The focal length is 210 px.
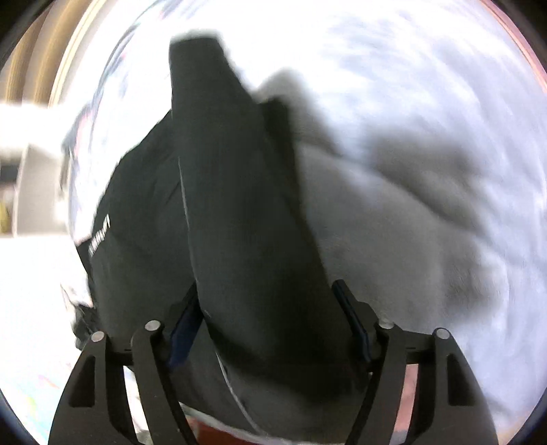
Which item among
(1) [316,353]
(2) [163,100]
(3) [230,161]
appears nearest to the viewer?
(1) [316,353]

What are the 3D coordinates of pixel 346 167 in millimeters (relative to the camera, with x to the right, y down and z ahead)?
(42, -35, 112)

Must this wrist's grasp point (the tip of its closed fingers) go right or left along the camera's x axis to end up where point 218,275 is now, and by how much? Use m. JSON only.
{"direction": "left", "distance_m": 0.028}

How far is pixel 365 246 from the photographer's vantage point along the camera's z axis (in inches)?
4.12

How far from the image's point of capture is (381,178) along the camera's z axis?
103mm

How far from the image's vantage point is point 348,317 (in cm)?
8.5

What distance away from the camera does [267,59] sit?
145mm

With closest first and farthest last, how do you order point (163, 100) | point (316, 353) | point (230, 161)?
point (316, 353) < point (230, 161) < point (163, 100)

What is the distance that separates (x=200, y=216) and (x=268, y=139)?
0.07m

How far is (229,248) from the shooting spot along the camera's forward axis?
0.10 metres

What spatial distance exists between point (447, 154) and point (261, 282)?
0.12 m

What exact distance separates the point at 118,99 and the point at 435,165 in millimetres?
679

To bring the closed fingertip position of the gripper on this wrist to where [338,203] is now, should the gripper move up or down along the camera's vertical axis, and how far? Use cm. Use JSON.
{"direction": "up", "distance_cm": 5.1}

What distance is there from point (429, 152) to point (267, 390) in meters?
0.15

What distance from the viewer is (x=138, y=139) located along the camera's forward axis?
284 mm

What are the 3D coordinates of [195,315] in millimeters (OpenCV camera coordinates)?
(-38, 43, 94)

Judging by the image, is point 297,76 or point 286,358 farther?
point 297,76

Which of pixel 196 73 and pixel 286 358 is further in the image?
pixel 196 73

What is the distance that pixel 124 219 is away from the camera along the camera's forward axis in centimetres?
18.3

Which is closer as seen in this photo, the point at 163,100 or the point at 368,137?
the point at 368,137

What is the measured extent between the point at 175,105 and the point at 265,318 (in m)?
0.16

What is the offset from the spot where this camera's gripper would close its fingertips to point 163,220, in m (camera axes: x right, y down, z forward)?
(-0.093, -0.044, 0.033)

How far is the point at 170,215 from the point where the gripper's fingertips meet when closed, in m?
0.10

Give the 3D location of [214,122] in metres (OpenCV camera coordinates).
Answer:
(-0.038, -0.069, 0.121)

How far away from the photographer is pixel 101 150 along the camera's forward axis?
441 mm

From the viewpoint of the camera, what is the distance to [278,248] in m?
0.10
